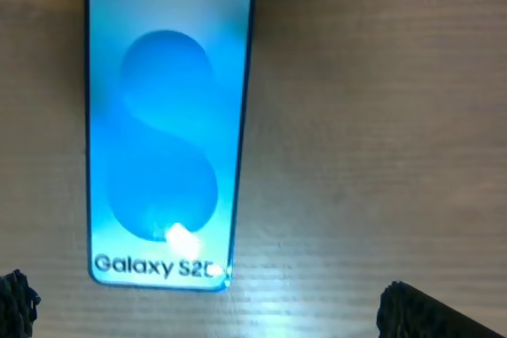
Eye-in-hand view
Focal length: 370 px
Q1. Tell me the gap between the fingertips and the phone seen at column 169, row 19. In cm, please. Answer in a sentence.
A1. It's 12.2cm.

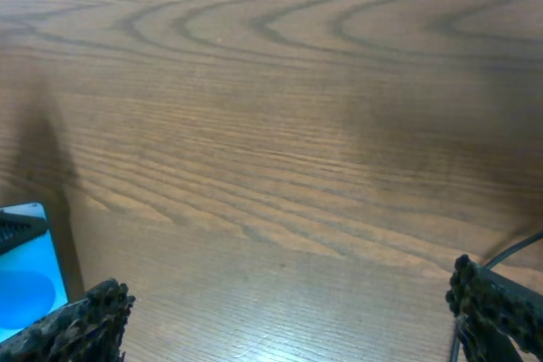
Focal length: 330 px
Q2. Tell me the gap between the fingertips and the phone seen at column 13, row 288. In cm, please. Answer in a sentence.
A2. It's 32.5cm.

